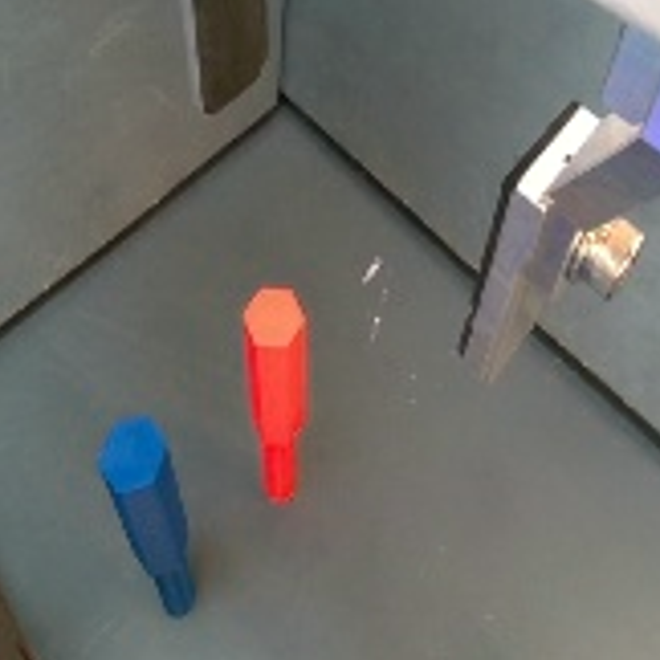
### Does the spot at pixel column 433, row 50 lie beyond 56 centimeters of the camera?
no

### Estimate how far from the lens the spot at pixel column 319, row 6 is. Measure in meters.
0.429 meters

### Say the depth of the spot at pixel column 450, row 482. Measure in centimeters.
31.6 centimeters

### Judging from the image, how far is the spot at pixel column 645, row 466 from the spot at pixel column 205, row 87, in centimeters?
26.8 centimeters

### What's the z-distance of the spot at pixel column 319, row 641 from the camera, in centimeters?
27.9 centimeters

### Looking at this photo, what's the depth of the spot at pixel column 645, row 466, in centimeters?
32.4 centimeters

